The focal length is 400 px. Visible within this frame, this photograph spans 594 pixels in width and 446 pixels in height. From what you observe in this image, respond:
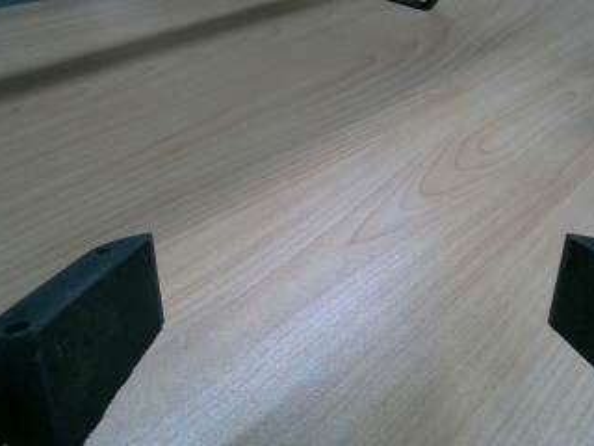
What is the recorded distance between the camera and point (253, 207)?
23.4 centimetres

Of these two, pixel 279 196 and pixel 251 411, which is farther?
pixel 279 196

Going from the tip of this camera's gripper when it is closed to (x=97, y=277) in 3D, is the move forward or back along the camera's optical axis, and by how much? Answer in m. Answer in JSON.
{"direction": "back", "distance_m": 0.039}

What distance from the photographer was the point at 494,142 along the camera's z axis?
0.280m

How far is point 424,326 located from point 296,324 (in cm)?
5.6

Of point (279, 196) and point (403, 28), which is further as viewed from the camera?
point (403, 28)

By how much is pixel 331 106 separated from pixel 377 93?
46 mm

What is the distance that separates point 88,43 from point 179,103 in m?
0.186

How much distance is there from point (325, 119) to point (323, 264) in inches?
5.75

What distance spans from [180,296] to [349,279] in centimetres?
7.9

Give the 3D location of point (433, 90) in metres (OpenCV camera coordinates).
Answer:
(0.118, -0.114, 0.342)

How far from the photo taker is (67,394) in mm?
65

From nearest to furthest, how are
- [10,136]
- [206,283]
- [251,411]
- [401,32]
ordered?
[251,411]
[206,283]
[10,136]
[401,32]

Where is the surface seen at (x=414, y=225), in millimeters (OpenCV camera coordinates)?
(65, 2, 220)

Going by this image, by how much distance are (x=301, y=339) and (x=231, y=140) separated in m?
0.165

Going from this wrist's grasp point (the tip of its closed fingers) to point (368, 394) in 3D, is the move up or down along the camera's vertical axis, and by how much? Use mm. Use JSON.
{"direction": "down", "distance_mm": 58}

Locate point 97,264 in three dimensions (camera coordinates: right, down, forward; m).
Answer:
(-0.038, 0.008, 0.079)

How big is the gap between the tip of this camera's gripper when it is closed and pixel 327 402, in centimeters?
7.1

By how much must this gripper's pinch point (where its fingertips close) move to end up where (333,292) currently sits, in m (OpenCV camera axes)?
(0.003, 0.025, 0.075)

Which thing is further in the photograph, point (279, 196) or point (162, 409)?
point (279, 196)

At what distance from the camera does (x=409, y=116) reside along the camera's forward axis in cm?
31.0

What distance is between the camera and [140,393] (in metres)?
0.155

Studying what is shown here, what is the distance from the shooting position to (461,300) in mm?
183

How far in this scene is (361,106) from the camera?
0.321 m

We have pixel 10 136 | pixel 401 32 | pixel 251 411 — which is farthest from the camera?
pixel 401 32

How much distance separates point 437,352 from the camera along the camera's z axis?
16.4 cm

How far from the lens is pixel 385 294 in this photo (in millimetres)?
186
